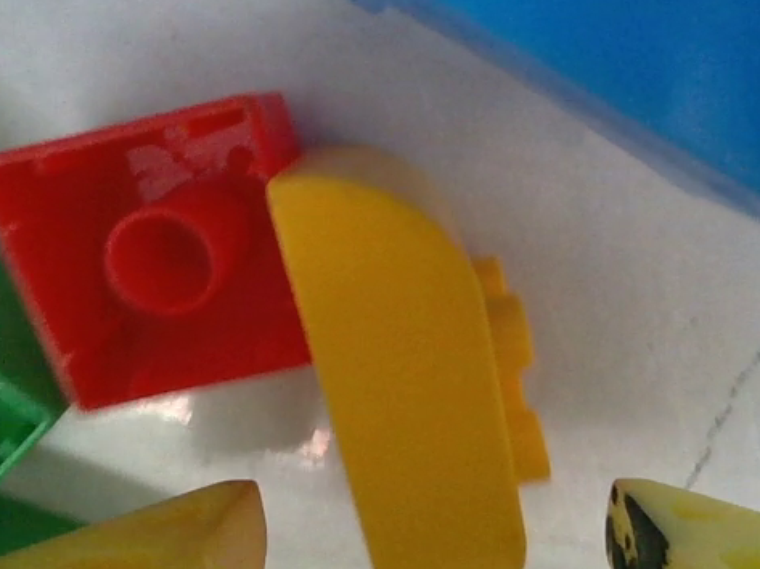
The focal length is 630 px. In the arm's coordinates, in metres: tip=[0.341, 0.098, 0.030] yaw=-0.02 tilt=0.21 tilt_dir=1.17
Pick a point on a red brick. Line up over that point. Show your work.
Red brick: at (161, 266)
Going straight down, the gripper lands at: (435, 513)
Error right in the image ~ -0.035 m
Error up in the image ~ 0.039 m
Image right, in the arm's axes = (cos(yaw), sin(yaw)) = (cos(-0.02), sin(-0.02)) = (1.000, -0.020)
Image up, in the arm's axes = (-sin(yaw), cos(yaw)) = (0.020, 1.000)
Move = error right * image right + error up * image up = -0.035 * (1.000, -0.020) + 0.039 * (0.020, 1.000) = (-0.034, 0.040) m
Target = tip + move = (0.341, 0.098) + (-0.034, 0.040) = (0.307, 0.138) m
Distance to move = sqrt((-0.034)**2 + 0.040**2) = 0.052 m
Lined up before moving (within 0.02 m)? 0.052 >= 0.02, so no
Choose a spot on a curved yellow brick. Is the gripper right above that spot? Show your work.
Curved yellow brick: at (402, 402)
Going straight down, the gripper lands at: (435, 513)
Error right in the image ~ -0.006 m
Error up in the image ~ 0.027 m
Image right, in the arm's axes = (cos(yaw), sin(yaw)) = (cos(-0.02), sin(-0.02)) = (1.000, -0.020)
Image up, in the arm's axes = (-sin(yaw), cos(yaw)) = (0.020, 1.000)
Move = error right * image right + error up * image up = -0.006 * (1.000, -0.020) + 0.027 * (0.020, 1.000) = (-0.005, 0.027) m
Target = tip + move = (0.341, 0.098) + (-0.005, 0.027) = (0.336, 0.125) m
Distance to move = sqrt((-0.005)**2 + 0.027**2) = 0.027 m
Lined up (within 0.02 m)? 0.027 >= 0.02, so no
